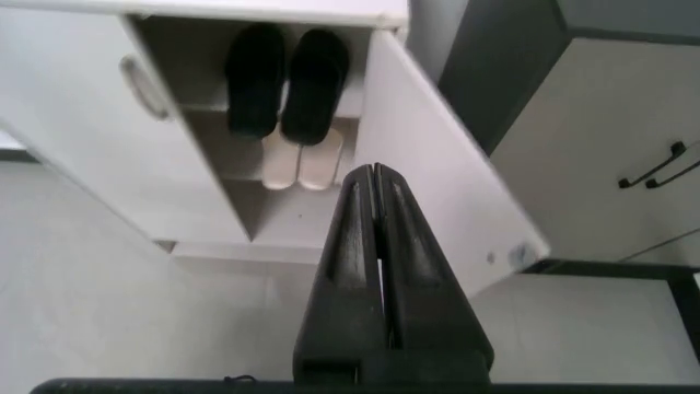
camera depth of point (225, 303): 115 centimeters
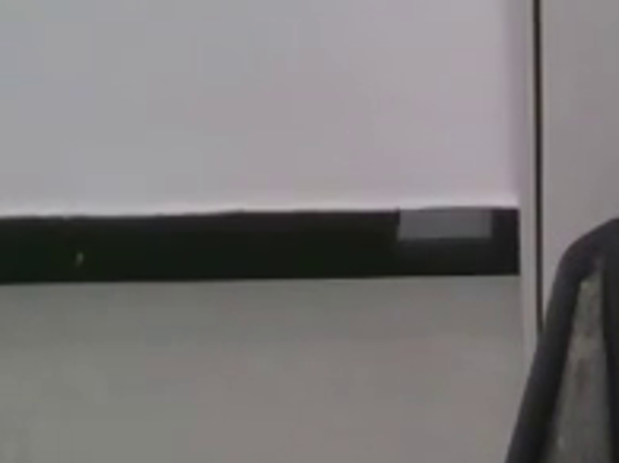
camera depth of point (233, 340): 108 centimeters
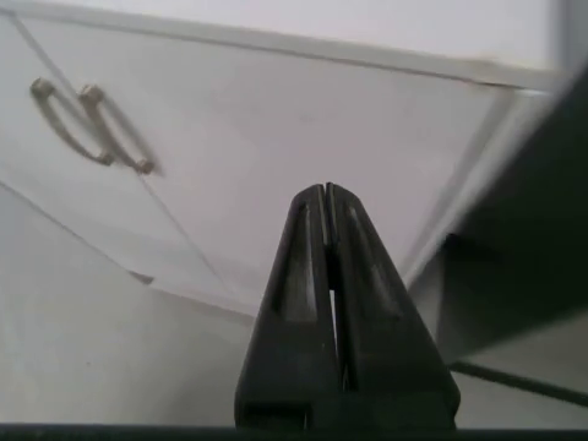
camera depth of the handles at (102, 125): 31 centimeters
